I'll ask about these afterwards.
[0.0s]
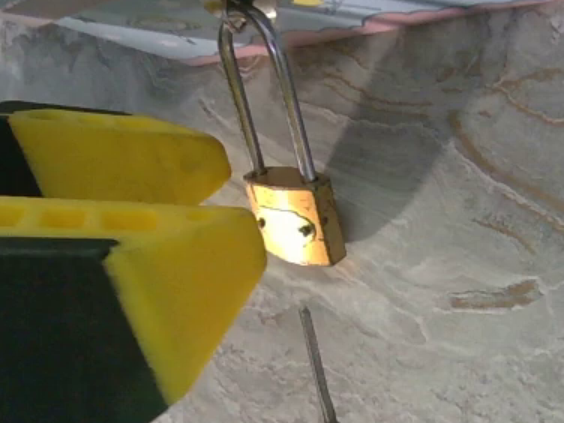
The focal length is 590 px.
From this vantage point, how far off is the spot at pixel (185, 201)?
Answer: About 0.188m.
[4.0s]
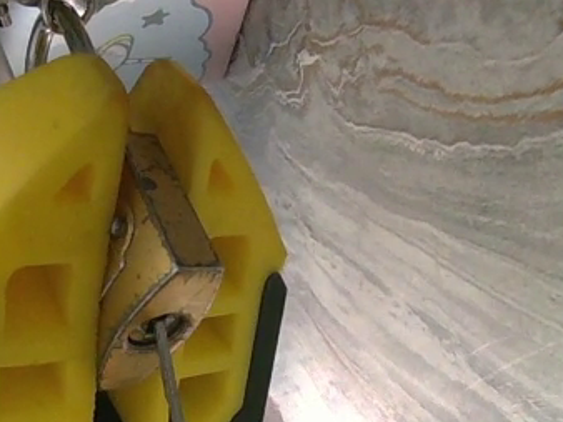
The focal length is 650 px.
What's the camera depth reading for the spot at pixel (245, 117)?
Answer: Roughly 0.195m from the viewpoint.
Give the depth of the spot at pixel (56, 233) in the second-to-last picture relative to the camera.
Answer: It's 0.108m away.
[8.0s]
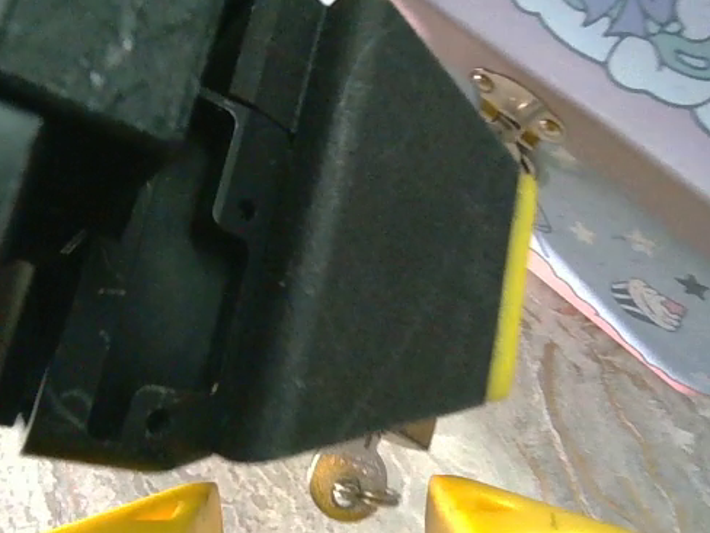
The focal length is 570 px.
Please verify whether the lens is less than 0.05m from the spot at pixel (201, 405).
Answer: No
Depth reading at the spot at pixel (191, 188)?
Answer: It's about 0.064m away.
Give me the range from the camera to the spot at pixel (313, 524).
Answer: About 0.151m.
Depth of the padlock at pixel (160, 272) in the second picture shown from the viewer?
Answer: Close to 0.081m.
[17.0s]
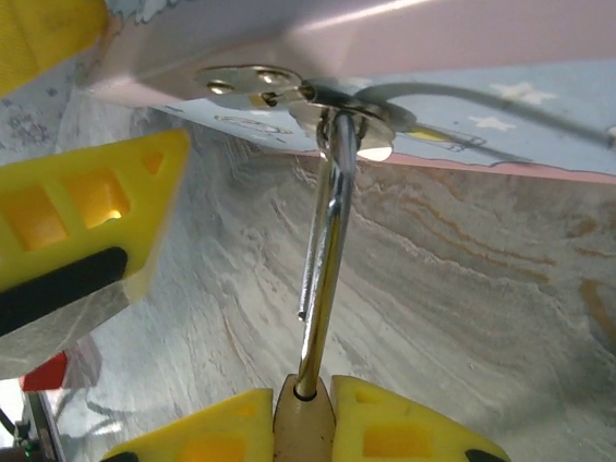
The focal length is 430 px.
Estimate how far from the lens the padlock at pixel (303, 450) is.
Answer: That's 0.071m.
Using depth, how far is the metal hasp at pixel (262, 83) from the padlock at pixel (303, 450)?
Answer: Around 0.060m.
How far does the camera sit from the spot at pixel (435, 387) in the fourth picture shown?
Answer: Maybe 0.104m.
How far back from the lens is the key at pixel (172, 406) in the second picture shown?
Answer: 0.090m from the camera.
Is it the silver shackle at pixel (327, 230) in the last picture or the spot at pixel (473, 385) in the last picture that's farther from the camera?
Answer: The spot at pixel (473, 385) in the last picture is deeper.
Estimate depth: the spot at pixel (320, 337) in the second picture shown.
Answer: Maybe 0.196m.
